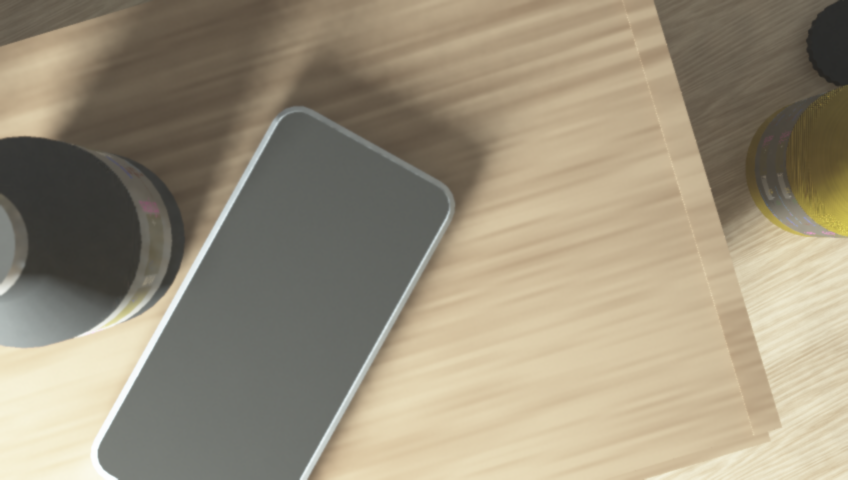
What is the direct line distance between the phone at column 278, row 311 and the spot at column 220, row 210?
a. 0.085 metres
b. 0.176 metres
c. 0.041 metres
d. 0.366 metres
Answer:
c
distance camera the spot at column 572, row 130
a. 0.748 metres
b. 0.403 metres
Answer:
a
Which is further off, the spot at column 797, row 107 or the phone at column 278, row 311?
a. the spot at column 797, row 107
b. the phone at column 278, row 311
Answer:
a
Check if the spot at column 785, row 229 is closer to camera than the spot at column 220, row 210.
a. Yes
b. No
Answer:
b
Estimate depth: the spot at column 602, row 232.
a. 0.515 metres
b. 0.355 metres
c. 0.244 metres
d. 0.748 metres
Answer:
d
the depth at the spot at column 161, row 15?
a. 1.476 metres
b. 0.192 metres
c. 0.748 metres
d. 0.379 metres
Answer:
c
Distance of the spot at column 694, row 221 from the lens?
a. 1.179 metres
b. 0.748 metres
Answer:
b
